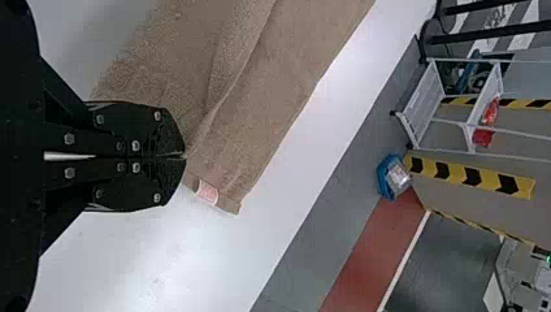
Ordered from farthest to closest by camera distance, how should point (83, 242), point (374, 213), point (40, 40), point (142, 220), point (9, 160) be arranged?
point (374, 213) > point (142, 220) > point (83, 242) > point (40, 40) > point (9, 160)

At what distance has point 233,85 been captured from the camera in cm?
29.1

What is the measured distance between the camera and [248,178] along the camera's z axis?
34.7 centimetres

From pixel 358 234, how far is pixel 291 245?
2.126ft

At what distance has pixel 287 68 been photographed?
35.7cm

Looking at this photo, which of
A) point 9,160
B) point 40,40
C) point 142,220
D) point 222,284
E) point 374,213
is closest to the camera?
point 9,160

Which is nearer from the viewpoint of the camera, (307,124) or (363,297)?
(307,124)

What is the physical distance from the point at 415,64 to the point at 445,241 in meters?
2.15

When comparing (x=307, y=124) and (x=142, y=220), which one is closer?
(x=142, y=220)

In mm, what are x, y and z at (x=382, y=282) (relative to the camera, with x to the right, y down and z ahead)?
(894, 1110, 2434)

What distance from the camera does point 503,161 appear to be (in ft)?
5.80

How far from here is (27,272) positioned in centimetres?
9.6

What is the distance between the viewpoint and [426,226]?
2.78 meters

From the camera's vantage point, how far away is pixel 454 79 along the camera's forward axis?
241.6 cm

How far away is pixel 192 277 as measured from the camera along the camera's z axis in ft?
1.10

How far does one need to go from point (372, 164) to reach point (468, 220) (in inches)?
43.28

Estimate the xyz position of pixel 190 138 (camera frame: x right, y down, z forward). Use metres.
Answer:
(-0.090, -0.017, 0.285)

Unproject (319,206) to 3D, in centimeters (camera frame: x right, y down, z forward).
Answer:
(24.0, 31.2, 172.2)

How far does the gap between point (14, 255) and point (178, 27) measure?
0.24 metres

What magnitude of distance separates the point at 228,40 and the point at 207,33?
23 millimetres

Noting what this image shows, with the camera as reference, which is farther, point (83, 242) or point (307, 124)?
point (307, 124)

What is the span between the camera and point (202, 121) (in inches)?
11.26

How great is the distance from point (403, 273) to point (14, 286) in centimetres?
303.7
